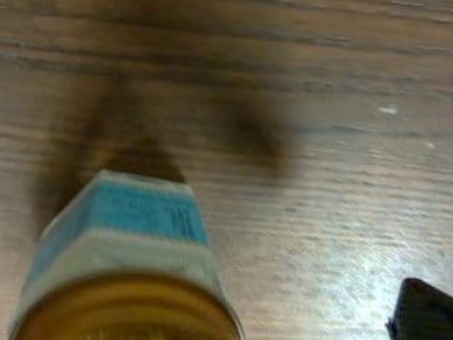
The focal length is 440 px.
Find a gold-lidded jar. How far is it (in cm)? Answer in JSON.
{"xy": [131, 332], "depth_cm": 6.3}
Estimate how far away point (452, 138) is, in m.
0.117
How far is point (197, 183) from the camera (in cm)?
11.3
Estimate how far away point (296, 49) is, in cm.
10.5
